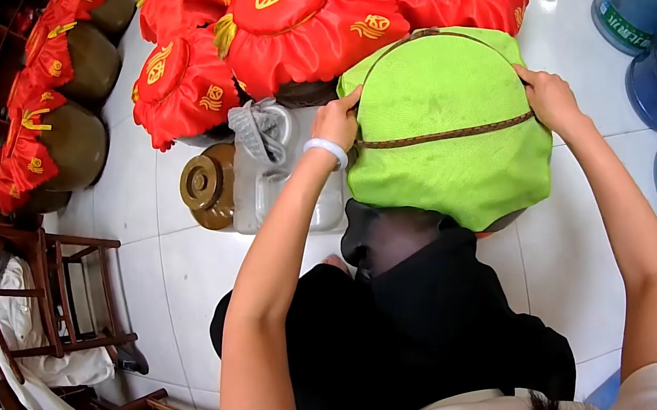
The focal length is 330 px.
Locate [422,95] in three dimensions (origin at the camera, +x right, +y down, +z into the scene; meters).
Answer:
(0.123, -0.148, 0.408)

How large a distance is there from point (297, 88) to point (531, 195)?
437mm

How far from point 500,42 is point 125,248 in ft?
4.63

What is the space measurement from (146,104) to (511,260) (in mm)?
1007

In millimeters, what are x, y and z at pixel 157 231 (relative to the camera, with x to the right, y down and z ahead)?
(-646, 98, 1098)

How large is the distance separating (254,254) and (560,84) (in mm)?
419

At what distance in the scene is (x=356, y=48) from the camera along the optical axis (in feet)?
1.68

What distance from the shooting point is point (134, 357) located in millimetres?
1046

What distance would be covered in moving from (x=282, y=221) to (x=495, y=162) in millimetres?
271

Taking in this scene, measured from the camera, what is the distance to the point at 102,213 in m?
1.24

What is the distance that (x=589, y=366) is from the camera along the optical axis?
1.814ft

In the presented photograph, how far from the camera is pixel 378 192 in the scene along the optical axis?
1.444 ft

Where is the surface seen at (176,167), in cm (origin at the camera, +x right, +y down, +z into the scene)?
(-55.9, -13.4, 109.5)

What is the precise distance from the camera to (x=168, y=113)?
0.69m

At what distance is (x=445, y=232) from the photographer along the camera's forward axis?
0.35 metres

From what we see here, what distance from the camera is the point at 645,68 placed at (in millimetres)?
466

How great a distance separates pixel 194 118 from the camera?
71.1cm
